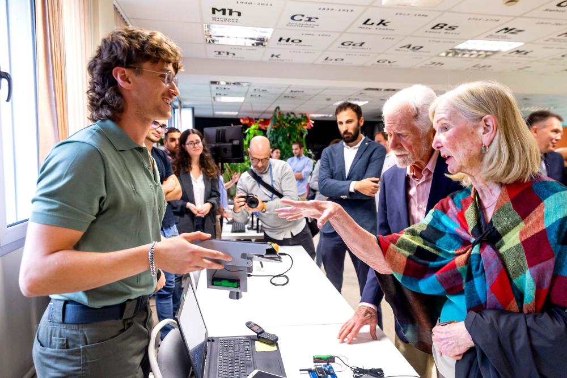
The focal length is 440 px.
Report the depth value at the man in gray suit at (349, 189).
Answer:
Roughly 3.43 m.
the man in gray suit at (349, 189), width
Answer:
Roughly 0.47 m.
